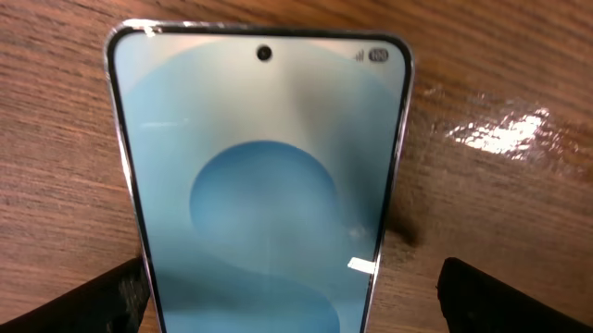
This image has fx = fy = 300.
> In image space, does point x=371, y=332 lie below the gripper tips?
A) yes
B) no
A
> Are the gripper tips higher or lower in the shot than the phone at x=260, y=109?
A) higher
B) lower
B
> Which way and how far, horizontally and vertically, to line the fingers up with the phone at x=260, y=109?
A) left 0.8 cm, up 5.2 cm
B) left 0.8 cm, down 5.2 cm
A
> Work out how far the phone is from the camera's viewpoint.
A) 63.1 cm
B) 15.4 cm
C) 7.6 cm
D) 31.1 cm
C
